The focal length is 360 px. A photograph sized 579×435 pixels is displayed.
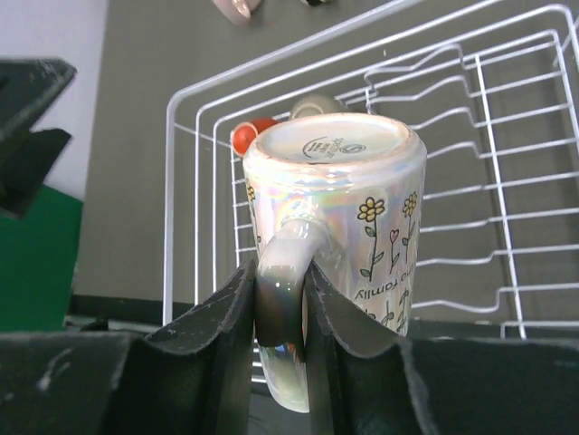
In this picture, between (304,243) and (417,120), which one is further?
(417,120)

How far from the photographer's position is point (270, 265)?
0.123 meters

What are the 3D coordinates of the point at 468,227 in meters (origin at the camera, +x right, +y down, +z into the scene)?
(0.172, 0.006, 0.339)

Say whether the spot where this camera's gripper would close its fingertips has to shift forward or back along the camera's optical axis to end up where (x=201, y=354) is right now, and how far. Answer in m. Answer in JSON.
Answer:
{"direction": "back", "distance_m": 0.094}

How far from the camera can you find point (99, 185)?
661mm

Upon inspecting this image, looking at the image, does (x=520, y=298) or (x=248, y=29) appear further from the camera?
(x=248, y=29)

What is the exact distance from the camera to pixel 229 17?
0.474 metres

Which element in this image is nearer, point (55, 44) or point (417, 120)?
point (417, 120)

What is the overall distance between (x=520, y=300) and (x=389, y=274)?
22.8cm

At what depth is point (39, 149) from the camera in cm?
27.9

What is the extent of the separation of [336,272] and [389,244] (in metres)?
0.025

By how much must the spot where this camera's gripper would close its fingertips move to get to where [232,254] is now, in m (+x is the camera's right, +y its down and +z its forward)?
(-0.073, 0.025, 0.329)

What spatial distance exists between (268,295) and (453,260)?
0.276 metres

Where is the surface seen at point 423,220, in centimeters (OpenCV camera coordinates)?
(13.7, 0.0, 36.1)

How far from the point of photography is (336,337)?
0.243 feet

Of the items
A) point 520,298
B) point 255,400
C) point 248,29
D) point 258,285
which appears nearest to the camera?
point 258,285

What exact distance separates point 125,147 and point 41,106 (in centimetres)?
47.0

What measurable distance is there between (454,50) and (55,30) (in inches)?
29.84

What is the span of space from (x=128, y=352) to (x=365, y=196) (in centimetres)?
11.2

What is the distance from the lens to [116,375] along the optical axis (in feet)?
0.108

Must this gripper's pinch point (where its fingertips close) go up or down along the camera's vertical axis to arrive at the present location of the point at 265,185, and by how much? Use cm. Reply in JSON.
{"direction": "up", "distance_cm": 3.4}

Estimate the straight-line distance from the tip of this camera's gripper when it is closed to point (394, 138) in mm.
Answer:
75

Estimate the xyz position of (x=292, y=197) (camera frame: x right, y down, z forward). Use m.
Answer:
(0.001, -0.009, 0.140)

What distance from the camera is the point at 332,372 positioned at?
0.068m

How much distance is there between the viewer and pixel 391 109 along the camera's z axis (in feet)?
1.300

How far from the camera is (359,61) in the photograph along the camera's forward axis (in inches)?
16.74

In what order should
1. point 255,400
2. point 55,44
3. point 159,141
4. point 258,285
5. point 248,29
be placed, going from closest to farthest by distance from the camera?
1. point 258,285
2. point 255,400
3. point 248,29
4. point 159,141
5. point 55,44
